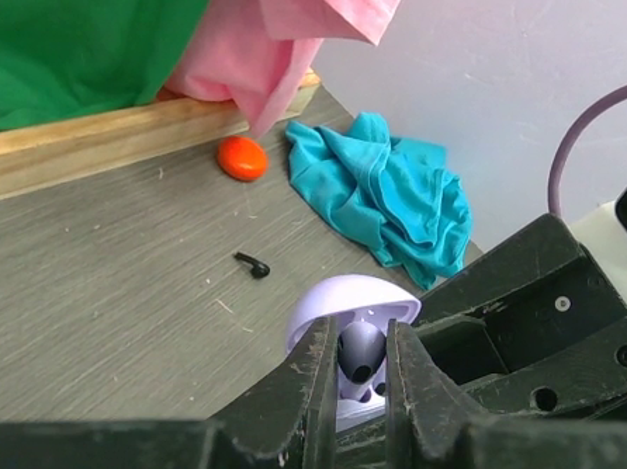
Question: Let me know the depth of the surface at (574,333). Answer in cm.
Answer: 19.7 centimetres

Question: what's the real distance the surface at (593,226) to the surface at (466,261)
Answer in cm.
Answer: 47.8 centimetres

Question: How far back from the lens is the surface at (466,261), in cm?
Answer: 68.5 centimetres

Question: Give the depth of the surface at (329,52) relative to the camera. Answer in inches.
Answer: 30.5 inches

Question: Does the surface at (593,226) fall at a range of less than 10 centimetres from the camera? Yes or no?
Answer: no

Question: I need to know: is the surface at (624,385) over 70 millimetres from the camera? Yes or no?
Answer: yes

